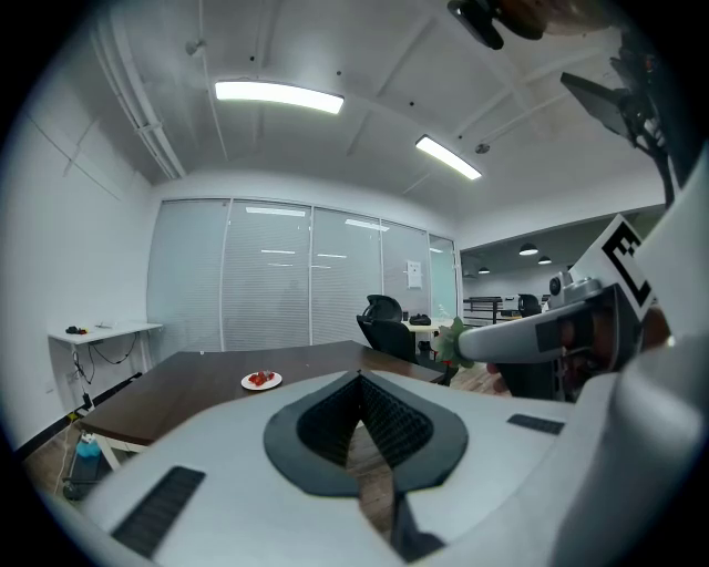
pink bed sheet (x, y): Not in the image
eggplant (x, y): No eggplant in this image
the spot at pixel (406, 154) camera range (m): 2.4
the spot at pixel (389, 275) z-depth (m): 2.6
